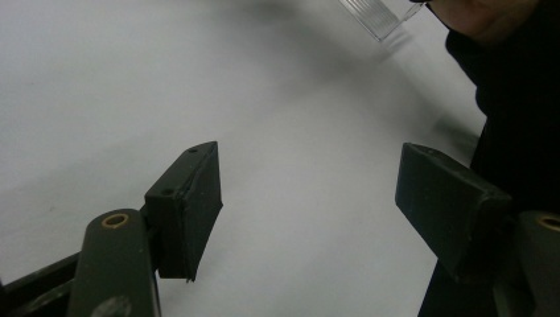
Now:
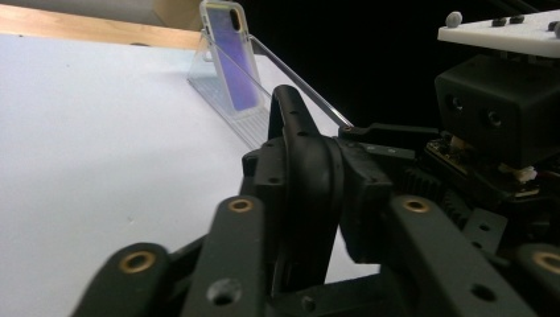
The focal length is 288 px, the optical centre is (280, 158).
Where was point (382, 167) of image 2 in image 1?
moved
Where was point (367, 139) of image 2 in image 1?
moved
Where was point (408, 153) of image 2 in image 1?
moved
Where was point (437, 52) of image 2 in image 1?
out of view
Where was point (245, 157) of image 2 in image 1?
moved
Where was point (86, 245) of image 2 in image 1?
[216, 38]
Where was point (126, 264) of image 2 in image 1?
on the gripper
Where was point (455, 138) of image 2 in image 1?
moved
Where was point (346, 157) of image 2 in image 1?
on the gripper
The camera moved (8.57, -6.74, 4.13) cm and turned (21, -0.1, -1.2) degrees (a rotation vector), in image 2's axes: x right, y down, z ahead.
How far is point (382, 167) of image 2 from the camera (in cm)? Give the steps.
Match in image 1: it moved, so can't triangulate
Depth by eye ≈ 13.9 cm
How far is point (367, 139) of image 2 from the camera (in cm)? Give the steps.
Match in image 1: it moved, so can't triangulate
Depth by eye ≈ 15.8 cm
